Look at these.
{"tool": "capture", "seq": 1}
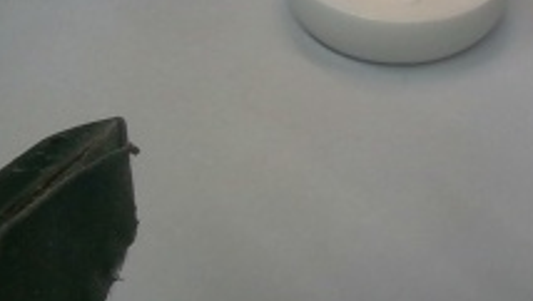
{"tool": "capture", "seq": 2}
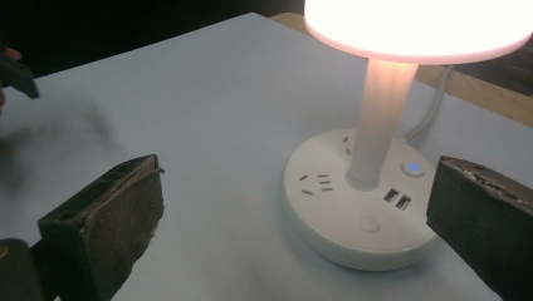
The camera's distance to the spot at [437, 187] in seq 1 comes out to 21.5cm.
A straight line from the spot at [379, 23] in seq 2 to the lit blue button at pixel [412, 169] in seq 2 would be 13.4cm long.
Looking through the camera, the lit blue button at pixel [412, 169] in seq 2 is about 20.1cm away.
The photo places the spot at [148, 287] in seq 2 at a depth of 18.2cm.
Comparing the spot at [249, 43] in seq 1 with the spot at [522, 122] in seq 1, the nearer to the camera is the spot at [522, 122] in seq 1.
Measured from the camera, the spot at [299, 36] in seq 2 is 45.2cm away.
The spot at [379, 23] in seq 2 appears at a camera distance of 10.2cm.
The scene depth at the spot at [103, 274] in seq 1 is 8.4cm.
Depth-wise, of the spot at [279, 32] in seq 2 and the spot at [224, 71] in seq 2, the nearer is the spot at [224, 71] in seq 2.
